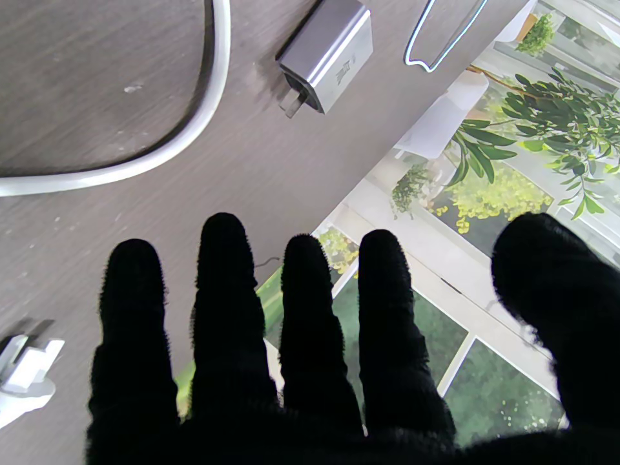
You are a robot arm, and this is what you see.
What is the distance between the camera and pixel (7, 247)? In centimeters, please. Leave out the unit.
13.5
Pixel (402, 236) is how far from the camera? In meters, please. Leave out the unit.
0.613
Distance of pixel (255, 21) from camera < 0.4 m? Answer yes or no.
yes
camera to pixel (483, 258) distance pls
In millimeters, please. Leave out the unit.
629
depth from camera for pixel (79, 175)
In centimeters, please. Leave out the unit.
13.4
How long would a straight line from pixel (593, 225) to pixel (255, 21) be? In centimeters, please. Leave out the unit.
78.2
